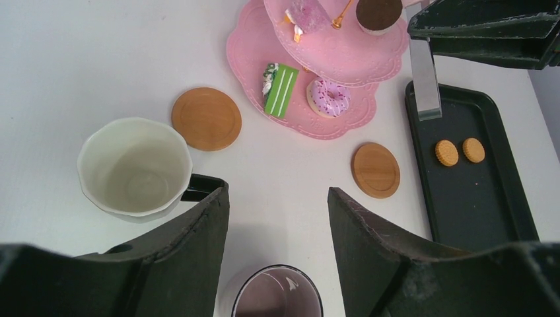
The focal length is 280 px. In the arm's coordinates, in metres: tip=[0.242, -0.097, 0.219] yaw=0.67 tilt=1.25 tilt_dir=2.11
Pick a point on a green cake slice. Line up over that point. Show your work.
Green cake slice: pixel (279, 96)
Where the gripper would land: (217, 231)
Error right in the image ≈ 0.065 m
Error up in the image ≈ 0.179 m
Image right, in the arm's axes = (cos(yaw), sin(yaw)) = (cos(0.67), sin(0.67)) = (0.784, 0.621)
Image up, in the arm's axes = (-sin(yaw), cos(yaw)) = (-0.621, 0.784)
Move = error right × image right + error up × image up = 0.065 × (0.784, 0.621) + 0.179 × (-0.621, 0.784) = (-0.060, 0.181) m
New position = tip + move = (0.242, -0.097) + (-0.060, 0.181) = (0.182, 0.084) m
Distance to move = √((-0.060)² + 0.181²) = 0.191 m
Lined up already (within 0.02 m)? 0.191 ≥ 0.02, so no
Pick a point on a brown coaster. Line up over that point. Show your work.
Brown coaster: pixel (205, 113)
Where the gripper would land: (217, 231)
Error right in the image ≈ -0.027 m
Error up in the image ≈ 0.151 m
Image right, in the arm's axes = (cos(yaw), sin(yaw)) = (cos(0.67), sin(0.67)) = (0.784, 0.621)
Image up, in the arm's axes = (-sin(yaw), cos(yaw)) = (-0.621, 0.784)
Move = error right × image right + error up × image up = -0.027 × (0.784, 0.621) + 0.151 × (-0.621, 0.784) = (-0.115, 0.102) m
New position = tip + move = (0.242, -0.097) + (-0.115, 0.102) = (0.127, 0.005) m
Distance to move = √((-0.115)² + 0.102²) = 0.154 m
Lined up already (within 0.02 m)? 0.154 ≥ 0.02, so no
